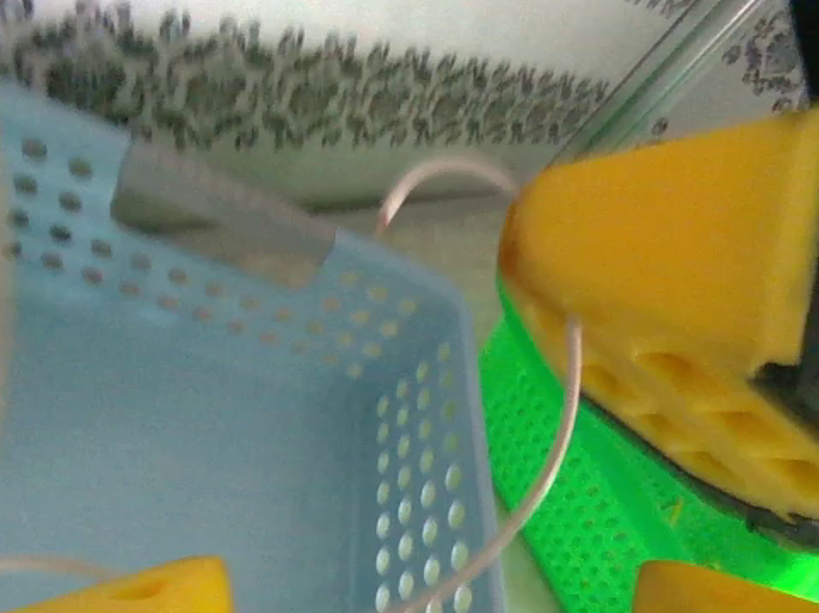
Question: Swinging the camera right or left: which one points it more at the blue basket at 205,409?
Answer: left

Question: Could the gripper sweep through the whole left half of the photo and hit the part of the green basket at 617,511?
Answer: no

